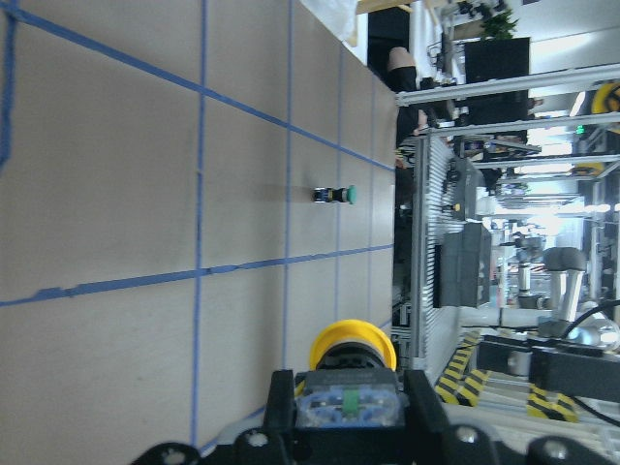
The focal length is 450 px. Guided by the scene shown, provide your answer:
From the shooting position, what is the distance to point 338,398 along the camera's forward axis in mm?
139

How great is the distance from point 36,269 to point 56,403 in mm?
124

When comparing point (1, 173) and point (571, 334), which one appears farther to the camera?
point (571, 334)

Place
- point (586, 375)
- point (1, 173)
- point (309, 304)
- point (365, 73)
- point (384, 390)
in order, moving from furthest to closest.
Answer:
point (365, 73) > point (309, 304) > point (1, 173) > point (586, 375) > point (384, 390)

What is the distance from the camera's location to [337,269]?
1020 mm

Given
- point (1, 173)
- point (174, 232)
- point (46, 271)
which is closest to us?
point (1, 173)

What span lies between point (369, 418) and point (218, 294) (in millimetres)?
516

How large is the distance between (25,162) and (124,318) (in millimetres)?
184

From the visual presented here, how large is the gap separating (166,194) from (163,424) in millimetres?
271

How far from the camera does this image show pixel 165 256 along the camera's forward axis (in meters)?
0.532

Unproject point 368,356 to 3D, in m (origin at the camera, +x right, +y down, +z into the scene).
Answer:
(0.020, 0.050, 0.180)

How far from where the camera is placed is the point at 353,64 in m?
1.075

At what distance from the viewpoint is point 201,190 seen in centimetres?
59.3

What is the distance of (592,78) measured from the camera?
1.236m

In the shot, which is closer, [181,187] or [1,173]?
[1,173]

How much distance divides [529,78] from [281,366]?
108.0 cm

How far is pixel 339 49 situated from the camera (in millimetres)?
999

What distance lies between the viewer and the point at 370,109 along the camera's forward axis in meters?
1.196

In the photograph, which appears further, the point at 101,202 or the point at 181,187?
the point at 181,187

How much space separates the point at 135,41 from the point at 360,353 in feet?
1.482

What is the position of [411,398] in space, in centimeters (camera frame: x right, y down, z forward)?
(2.8, 5.1, 13.7)

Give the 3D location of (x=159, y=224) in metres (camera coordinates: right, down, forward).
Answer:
(-0.183, -0.009, 0.523)

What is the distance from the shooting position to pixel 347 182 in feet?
3.468
